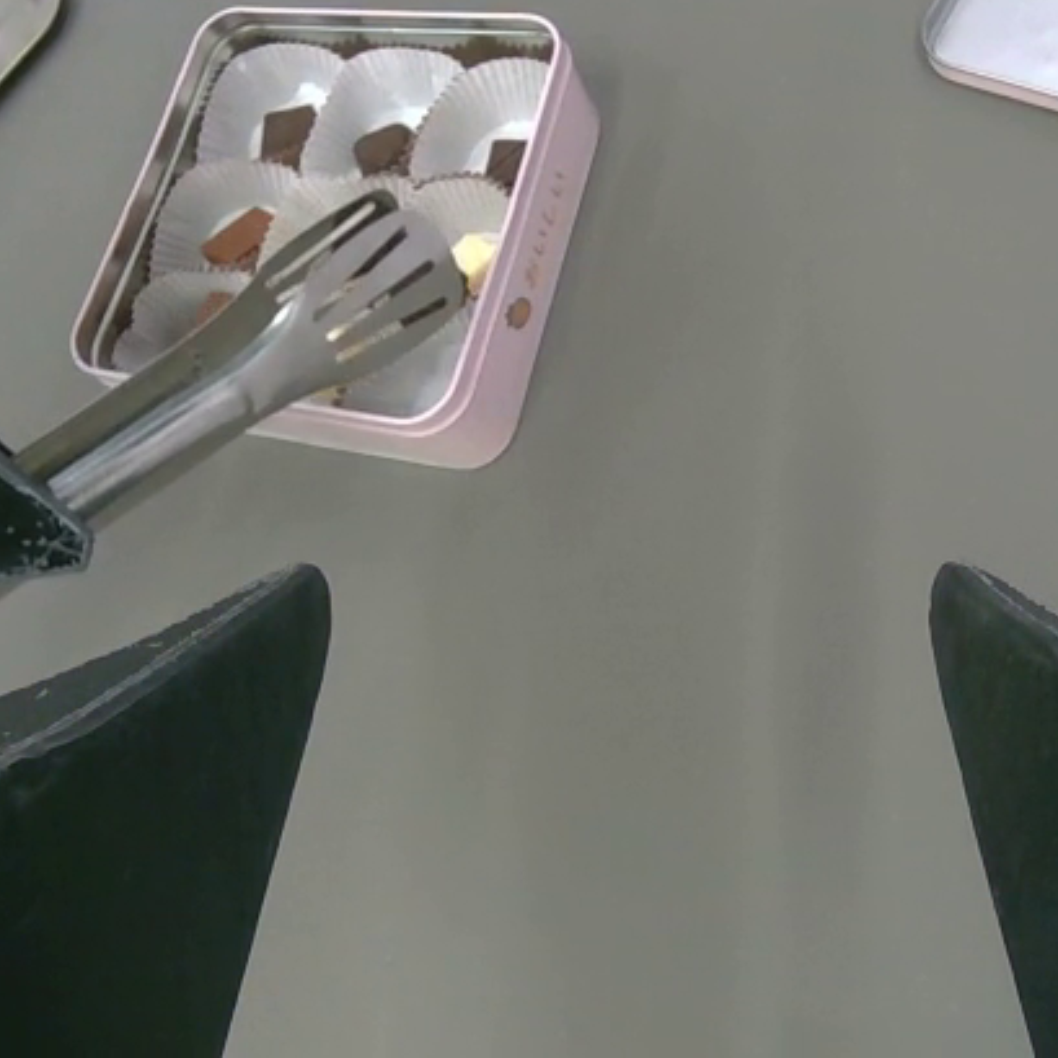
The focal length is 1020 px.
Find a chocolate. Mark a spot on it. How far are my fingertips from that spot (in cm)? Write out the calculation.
Where the fingertips would meet: pixel (626, 584), depth ≈ 14.9 cm
Chocolate: pixel (241, 236), depth ≈ 44.8 cm
Forward = object depth - fingertip depth = 44.8 - 14.9 = 29.9 cm
Right of the fingertips ≈ -17.8 cm
Down from the fingertips ≈ -11.3 cm
Total distance = sqrt(forward^2 + right^2 + down^2) = sqrt(29.9^2 + (-17.8)^2 + (-11.3)^2) = 36.6 cm
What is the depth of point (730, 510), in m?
0.381
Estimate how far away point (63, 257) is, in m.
0.507
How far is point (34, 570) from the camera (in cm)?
27.4
